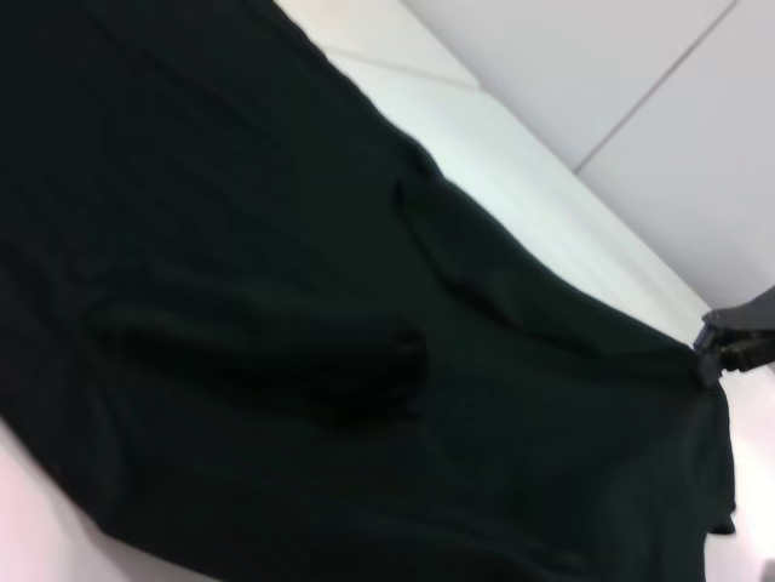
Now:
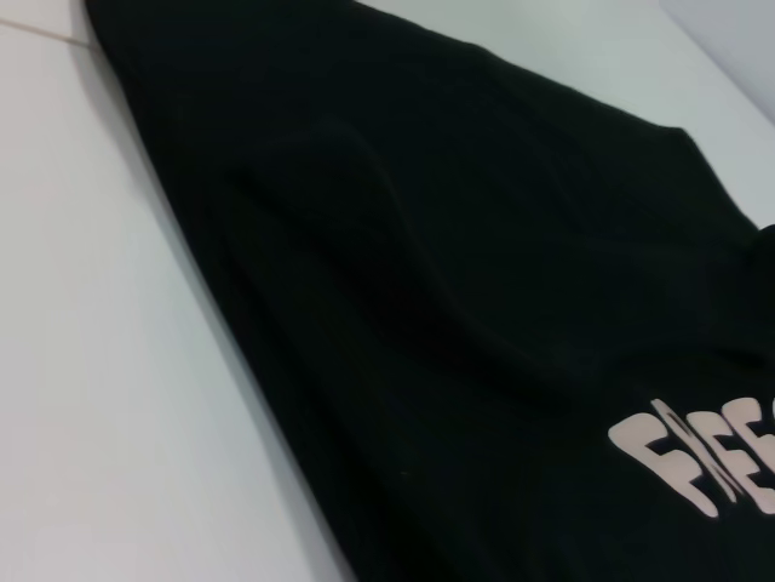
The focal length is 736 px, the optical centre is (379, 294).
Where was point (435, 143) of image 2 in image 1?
out of view
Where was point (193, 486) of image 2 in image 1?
out of view
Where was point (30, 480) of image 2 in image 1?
out of view
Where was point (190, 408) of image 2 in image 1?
out of view
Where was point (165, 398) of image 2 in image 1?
out of view
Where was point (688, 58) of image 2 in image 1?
out of view
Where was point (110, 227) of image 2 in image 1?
out of view
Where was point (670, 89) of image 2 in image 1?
out of view
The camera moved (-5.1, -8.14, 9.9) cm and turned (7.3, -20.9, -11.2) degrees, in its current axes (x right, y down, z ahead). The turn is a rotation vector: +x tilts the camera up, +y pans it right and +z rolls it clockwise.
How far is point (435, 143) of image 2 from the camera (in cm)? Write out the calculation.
Same point in image 1: out of view, so can't triangulate
Estimated depth ~ 41.6 cm
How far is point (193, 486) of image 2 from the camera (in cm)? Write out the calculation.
Same point in image 1: out of view, so can't triangulate
Estimated depth ~ 20.4 cm
